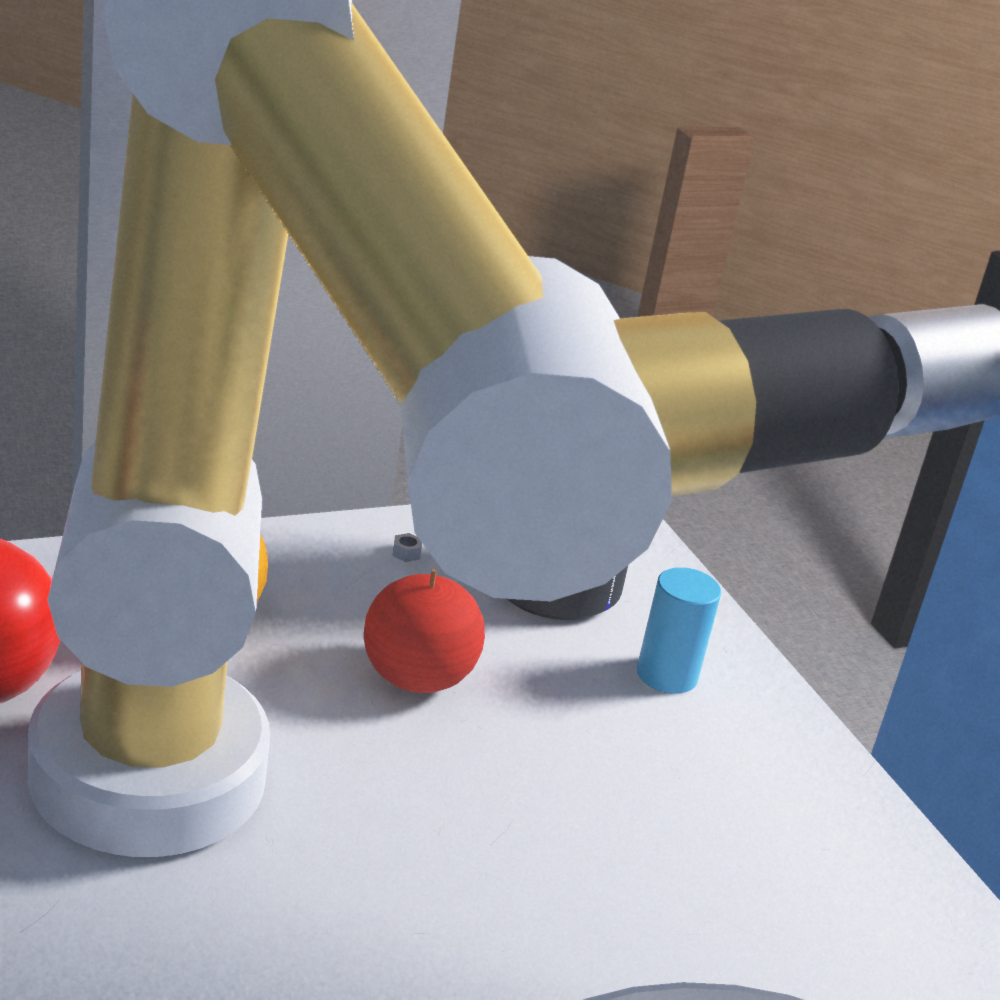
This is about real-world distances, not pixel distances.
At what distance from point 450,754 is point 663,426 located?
0.325 meters

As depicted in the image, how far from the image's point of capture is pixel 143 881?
0.703 metres

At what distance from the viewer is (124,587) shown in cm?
64.8

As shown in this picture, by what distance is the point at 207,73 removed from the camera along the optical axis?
0.546 metres

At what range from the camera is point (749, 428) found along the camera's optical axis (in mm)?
545

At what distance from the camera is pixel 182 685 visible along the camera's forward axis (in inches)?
27.38

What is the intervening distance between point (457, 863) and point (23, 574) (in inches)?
9.40

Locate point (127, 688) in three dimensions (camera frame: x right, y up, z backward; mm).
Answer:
(-156, -79, -691)

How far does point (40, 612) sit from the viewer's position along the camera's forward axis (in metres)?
0.758

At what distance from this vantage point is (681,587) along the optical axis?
0.856 meters

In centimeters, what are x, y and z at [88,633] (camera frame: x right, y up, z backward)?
(-16.4, -5.3, -65.8)

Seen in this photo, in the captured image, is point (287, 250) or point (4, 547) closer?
point (4, 547)

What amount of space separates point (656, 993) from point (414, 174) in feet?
1.063

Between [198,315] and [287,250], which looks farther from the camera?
[287,250]

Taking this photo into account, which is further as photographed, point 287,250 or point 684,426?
point 287,250

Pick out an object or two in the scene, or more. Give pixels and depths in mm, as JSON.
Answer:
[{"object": "nut", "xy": [407, 547], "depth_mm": 943}]

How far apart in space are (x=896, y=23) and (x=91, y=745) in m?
2.642

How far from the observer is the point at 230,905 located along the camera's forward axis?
2.292ft
